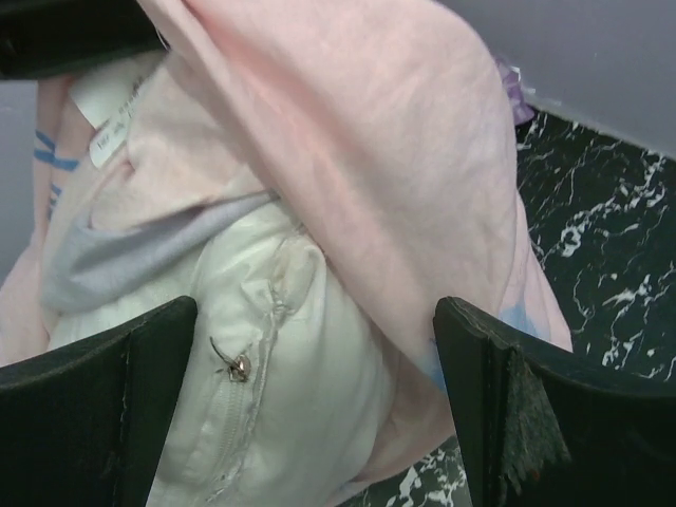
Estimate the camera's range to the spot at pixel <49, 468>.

3in

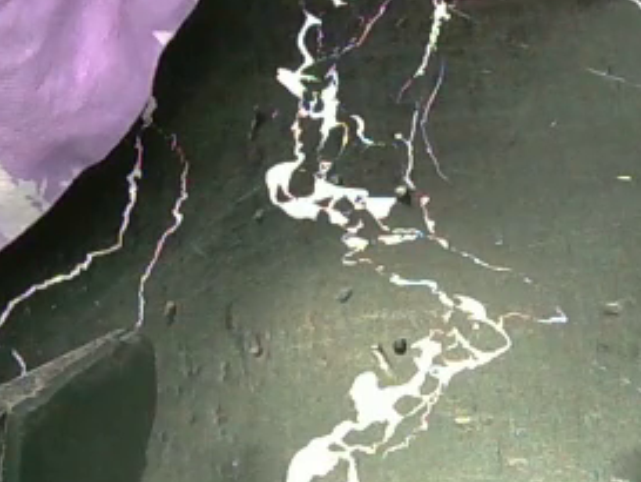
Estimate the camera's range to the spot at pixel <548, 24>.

9in

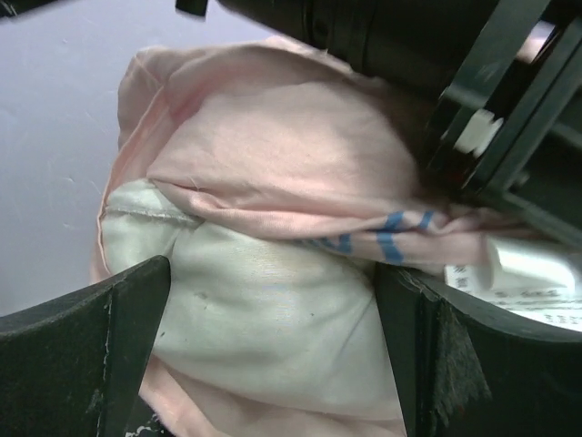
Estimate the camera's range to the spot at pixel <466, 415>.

3in

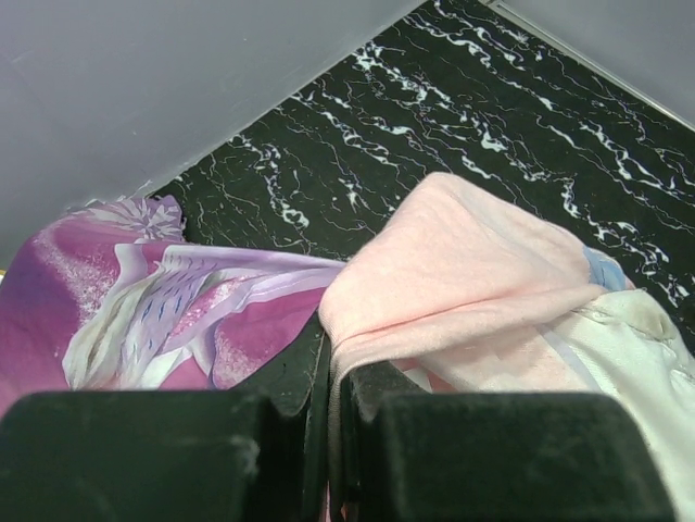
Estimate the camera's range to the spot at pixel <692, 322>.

21in

